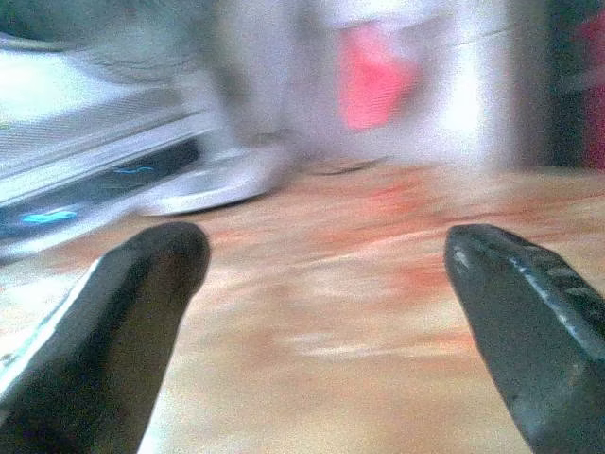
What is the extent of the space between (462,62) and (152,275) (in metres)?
0.561

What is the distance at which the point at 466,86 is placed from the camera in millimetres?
530

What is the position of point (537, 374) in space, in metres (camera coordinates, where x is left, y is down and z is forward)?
(-0.042, 0.027, 0.067)

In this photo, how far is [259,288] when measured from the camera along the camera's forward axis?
1.214 feet

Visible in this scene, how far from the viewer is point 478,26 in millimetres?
492

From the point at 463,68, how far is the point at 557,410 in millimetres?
550

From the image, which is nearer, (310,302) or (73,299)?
(73,299)

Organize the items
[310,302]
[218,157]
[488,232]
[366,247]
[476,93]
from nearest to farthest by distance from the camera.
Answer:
[488,232]
[310,302]
[366,247]
[476,93]
[218,157]

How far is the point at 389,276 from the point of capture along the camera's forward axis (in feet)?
1.070

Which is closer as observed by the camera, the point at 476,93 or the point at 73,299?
the point at 73,299

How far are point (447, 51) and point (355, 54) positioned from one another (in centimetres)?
13.9

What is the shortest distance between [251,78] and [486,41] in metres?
0.504

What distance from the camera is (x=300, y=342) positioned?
0.908 ft

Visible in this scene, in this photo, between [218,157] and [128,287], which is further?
[218,157]

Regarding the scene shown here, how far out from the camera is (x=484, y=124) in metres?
0.536

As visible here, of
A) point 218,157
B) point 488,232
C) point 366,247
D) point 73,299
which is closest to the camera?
point 73,299

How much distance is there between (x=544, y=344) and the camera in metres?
0.064

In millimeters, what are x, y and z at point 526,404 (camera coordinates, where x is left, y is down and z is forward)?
(-42, 35, 71)

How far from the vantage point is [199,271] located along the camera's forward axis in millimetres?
98

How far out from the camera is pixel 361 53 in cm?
58.2

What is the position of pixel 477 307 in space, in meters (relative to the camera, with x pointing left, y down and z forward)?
(-0.041, 0.020, 0.087)

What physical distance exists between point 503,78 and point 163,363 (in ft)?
1.870
